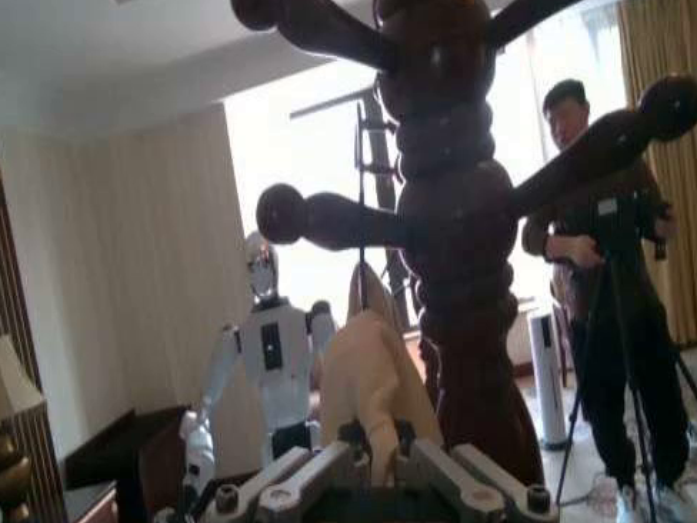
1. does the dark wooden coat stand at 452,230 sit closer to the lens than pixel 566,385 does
yes
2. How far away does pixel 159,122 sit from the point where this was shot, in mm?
3631 mm
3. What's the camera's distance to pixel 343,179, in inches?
182.7 in
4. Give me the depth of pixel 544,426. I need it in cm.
313.7 cm
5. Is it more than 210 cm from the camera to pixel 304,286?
yes
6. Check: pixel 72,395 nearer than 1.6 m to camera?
no
